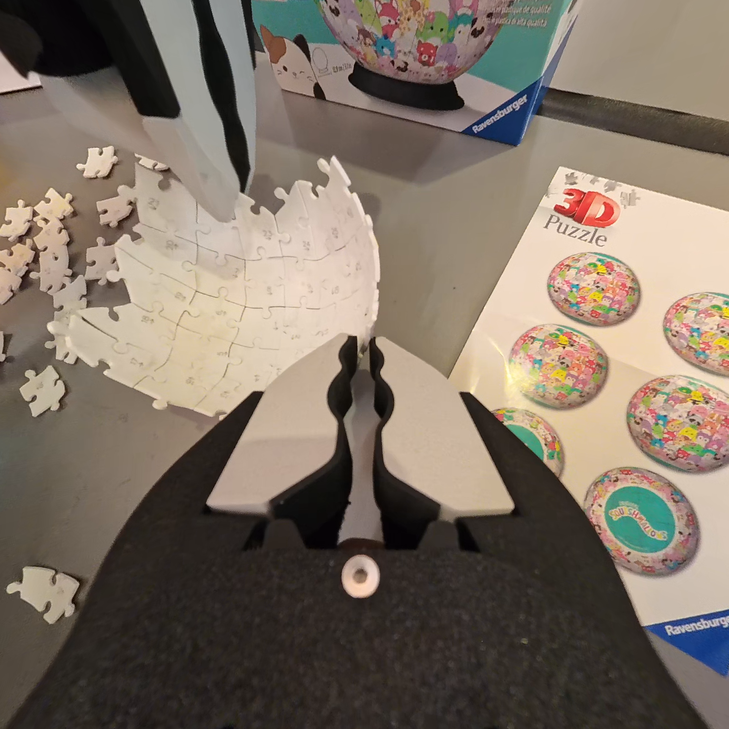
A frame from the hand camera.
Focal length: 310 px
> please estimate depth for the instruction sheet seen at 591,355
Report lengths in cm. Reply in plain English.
The distance between the lens and the instruction sheet seen at 591,355 is 16 centimeters.
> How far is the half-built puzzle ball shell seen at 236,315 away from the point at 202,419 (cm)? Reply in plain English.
From the half-built puzzle ball shell seen at 236,315 to the point at 202,419 it is 7 centimeters.
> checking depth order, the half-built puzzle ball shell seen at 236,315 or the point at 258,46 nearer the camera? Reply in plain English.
Comparing how far the half-built puzzle ball shell seen at 236,315 and the point at 258,46 are from the camera, the nearer is the half-built puzzle ball shell seen at 236,315.
